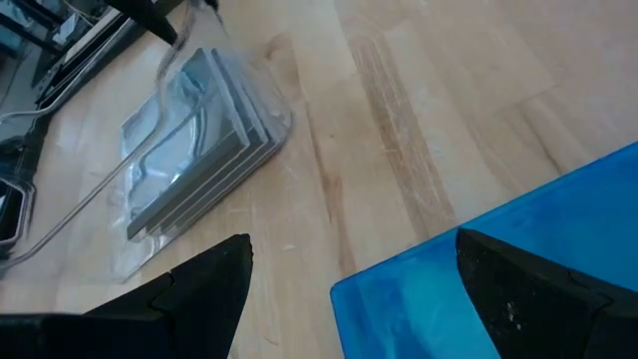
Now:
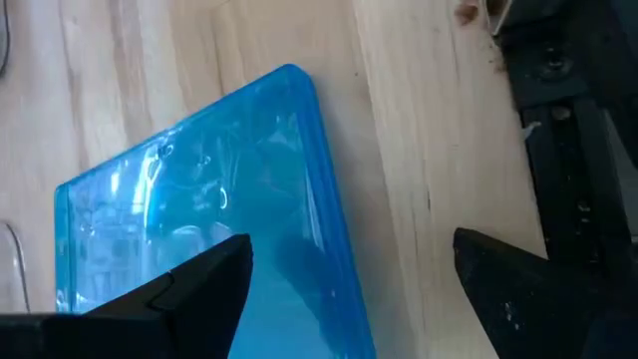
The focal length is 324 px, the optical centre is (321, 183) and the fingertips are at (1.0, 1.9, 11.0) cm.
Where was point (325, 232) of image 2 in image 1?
out of view
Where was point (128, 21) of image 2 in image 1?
[403, 127]
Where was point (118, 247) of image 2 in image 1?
out of view
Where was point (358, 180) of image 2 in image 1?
out of view
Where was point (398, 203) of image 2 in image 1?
out of view
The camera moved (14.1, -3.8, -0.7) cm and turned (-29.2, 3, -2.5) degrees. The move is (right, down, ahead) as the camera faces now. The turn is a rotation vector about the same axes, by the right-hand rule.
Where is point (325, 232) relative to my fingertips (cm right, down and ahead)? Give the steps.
Same point in image 1: out of view, so can't triangulate
Depth: about 11.2 cm
Right of the camera = (x - centre x) * depth / focal length = (325 - 321) * 11.2 / 324 = 0.1 cm
Down from the camera = (y - centre y) * depth / focal length = (232 - 183) * 11.2 / 324 = 1.7 cm
Offset = (right, down, depth) - fingertips = (0.1, 1.7, 11.2) - (1.0, 1.9, 11.0) = (-0.9, -0.2, 0.2) cm
Would the fingertips close on that exact spot? yes
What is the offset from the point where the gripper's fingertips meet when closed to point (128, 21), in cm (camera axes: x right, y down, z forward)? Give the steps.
Same point in image 1: (403, 127)
Lens distortion: small
Without the rotation = (403, 127) rotated by (29.2, -3, 2.5) degrees = (411, -72)
Parallax in x = 411 - 128 = 283 px
Pixels from centre = 411 - 321 = 90 px
Depth = (focal length * move right - pixels from centre * move ahead) / parallax = (324 * 14.1 - 90 * (-0.7)) / 283 = (4568.4 - (-63)) / 283 = 4631.4 / 283 = 16.4 cm
Right of the camera: about -9.9 cm
Down from the camera: about -8.3 cm
Offset = (right, down, depth) - fingertips = (-9.9, -8.3, 16.4) - (1.0, 1.9, 11.0) = (-10.9, -10.2, 5.4) cm
Would the fingertips close on that exact spot? no
